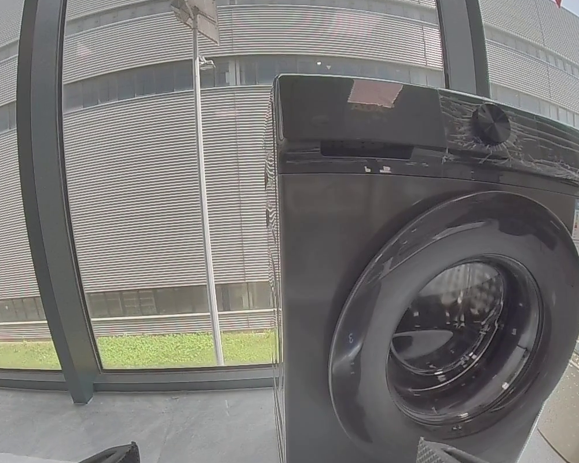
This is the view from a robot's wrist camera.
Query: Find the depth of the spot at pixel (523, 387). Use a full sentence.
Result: The depth of the spot at pixel (523, 387) is 469 millimetres.
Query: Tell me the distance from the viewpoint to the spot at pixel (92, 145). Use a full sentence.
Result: From where the picture was taken, the spot at pixel (92, 145) is about 948 millimetres away.
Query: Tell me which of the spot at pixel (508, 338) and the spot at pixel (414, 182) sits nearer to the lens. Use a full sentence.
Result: Of the spot at pixel (508, 338) and the spot at pixel (414, 182), the lower depth value goes to the spot at pixel (414, 182).
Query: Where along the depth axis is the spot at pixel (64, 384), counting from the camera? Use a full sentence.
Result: The distance between the lens and the spot at pixel (64, 384) is 929 millimetres.
